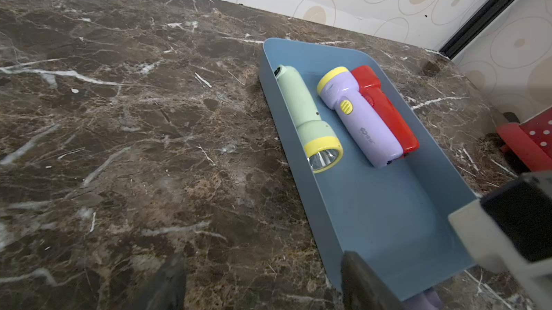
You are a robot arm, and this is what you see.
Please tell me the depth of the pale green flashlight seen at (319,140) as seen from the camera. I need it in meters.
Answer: 0.209
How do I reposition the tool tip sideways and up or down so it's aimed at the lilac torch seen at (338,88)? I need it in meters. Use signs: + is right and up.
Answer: [0.092, 0.007]
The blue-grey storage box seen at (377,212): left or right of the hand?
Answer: right
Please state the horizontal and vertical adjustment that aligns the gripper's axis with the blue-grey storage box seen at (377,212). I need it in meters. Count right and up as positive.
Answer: [0.117, -0.085]
